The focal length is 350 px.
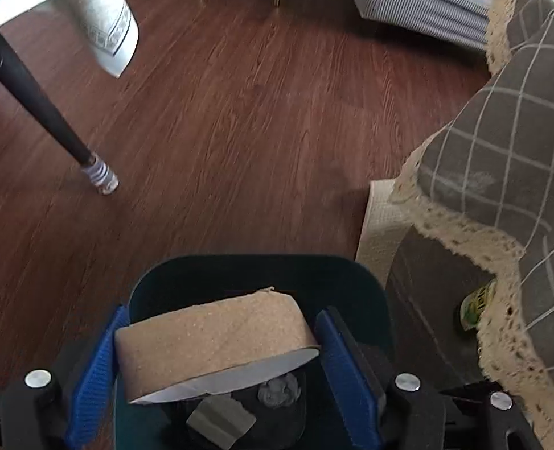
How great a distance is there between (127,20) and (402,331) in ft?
1.77

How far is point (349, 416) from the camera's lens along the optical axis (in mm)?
80

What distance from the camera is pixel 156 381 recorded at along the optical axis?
8.8 cm

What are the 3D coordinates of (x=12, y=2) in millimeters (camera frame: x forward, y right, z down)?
(206, -237, -213)

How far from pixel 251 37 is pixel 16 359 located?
1.04 metres

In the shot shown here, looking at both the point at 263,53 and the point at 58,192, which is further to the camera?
the point at 263,53

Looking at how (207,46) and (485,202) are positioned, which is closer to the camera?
(485,202)

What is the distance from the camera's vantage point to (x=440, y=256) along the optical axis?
496 millimetres

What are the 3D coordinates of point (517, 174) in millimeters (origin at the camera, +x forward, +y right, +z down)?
(197, 167, -33)

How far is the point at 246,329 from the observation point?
9.9 cm

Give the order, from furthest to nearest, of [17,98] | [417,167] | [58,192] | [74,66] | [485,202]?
[74,66] → [58,192] → [17,98] → [417,167] → [485,202]

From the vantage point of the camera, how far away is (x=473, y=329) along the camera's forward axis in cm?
44.3

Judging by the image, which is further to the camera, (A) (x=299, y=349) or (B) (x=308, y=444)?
(B) (x=308, y=444)

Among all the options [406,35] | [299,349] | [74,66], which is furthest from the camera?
[406,35]

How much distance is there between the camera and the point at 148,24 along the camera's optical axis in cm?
98.5

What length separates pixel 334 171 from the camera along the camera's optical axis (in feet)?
2.38

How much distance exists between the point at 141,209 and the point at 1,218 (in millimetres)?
334

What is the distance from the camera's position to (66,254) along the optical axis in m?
0.57

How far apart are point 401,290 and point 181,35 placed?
957mm

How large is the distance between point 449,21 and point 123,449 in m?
1.22

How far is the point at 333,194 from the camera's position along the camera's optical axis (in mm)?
696

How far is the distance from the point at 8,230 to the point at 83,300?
0.26 meters

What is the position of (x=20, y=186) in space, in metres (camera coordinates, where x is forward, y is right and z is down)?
(0.627, -0.569, -0.086)
